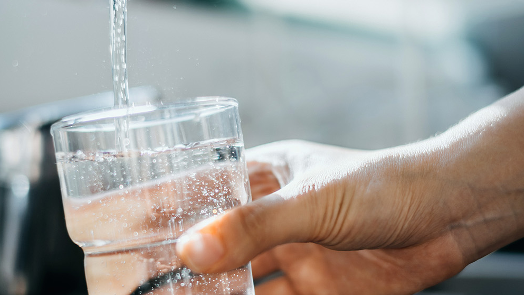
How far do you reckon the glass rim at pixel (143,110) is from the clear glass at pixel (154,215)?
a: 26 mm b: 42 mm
b
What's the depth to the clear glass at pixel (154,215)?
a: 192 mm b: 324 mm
b
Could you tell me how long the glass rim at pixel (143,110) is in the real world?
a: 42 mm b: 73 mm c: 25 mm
b
